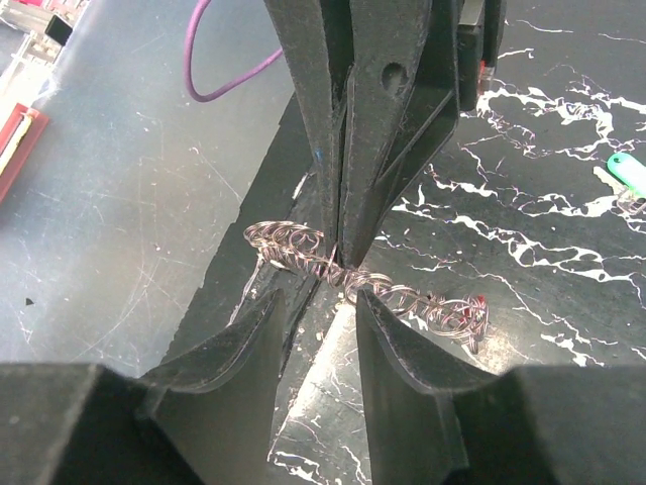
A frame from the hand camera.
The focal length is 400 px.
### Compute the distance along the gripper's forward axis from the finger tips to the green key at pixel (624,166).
About 20.3 cm

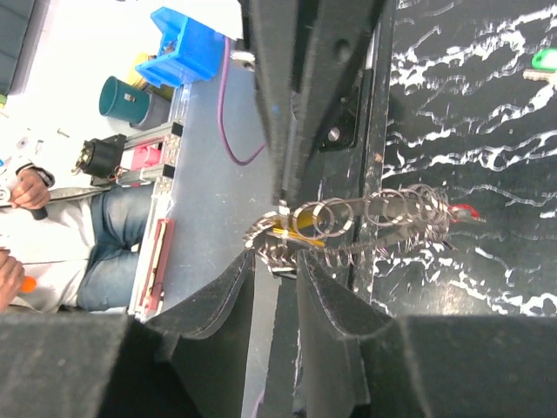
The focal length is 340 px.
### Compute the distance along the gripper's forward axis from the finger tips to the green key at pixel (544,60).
About 28.0 cm

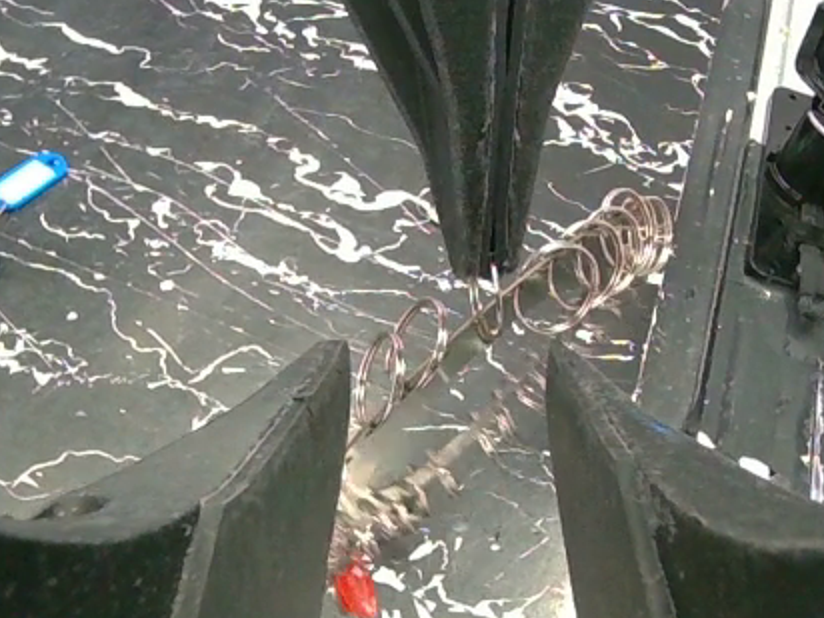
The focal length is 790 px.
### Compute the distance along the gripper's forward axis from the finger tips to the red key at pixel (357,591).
About 2.8 cm

